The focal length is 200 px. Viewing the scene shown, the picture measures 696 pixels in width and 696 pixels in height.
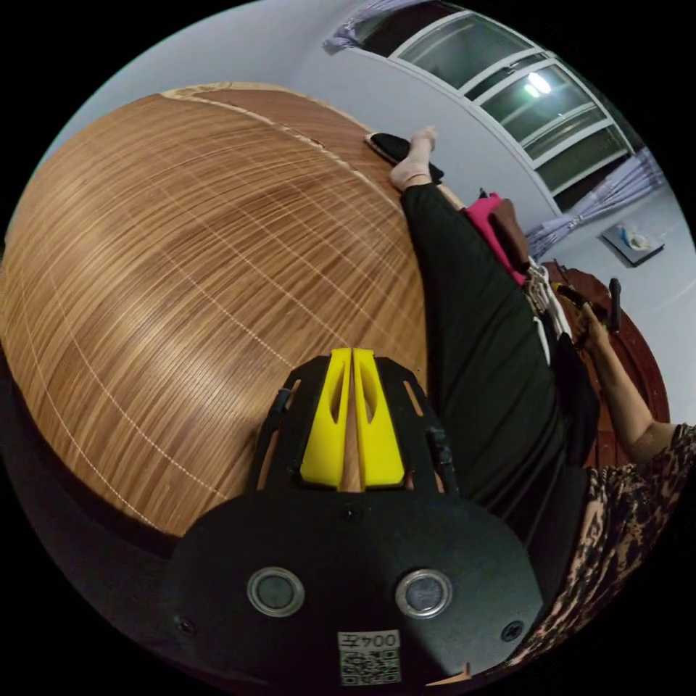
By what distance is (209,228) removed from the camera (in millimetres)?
244

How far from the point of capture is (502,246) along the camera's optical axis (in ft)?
1.852

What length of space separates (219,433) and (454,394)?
400 mm

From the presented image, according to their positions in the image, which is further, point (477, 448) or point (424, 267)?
point (424, 267)

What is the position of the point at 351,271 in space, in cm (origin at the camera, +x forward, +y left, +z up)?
(36.9, 0.0, 15.8)

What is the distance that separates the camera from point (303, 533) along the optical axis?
0.041 m

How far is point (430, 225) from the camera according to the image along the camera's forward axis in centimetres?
49.1

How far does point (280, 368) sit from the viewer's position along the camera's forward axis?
0.846 feet

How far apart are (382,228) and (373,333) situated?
31.8 centimetres

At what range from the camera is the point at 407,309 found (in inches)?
16.83

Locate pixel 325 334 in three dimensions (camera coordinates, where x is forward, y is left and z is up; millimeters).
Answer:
(306, 38, 31)

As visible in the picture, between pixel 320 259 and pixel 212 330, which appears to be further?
pixel 320 259

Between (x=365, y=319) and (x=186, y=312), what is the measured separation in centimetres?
27.7

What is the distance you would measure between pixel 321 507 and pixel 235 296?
0.910 ft

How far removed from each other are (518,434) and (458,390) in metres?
0.150

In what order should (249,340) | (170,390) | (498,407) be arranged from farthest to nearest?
(498,407) → (249,340) → (170,390)

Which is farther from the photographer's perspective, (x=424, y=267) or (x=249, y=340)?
(x=424, y=267)

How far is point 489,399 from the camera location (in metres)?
0.338

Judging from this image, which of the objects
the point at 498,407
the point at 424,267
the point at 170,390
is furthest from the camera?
the point at 424,267

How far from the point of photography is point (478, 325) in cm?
39.3

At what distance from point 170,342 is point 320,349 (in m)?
0.203

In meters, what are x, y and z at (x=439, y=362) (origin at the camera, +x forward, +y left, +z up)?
(0.409, -0.186, -0.014)

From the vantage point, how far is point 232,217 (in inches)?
10.59
